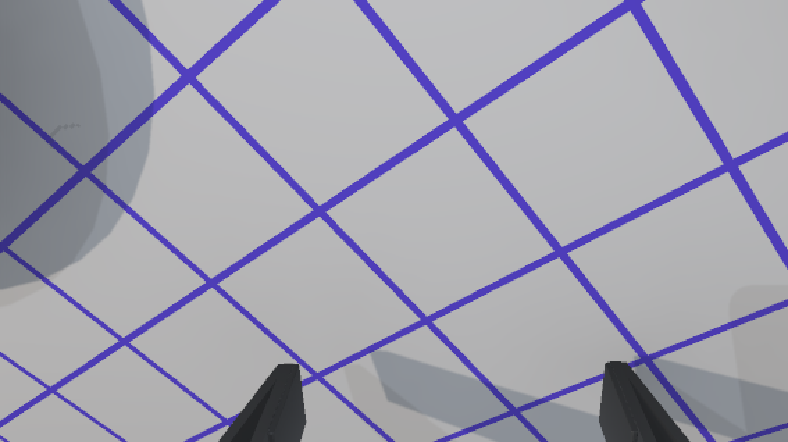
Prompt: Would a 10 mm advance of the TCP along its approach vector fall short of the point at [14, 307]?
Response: yes

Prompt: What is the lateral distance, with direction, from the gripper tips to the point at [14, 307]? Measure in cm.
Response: 11 cm left or so.

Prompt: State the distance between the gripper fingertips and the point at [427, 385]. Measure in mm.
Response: Looks like 17 mm.

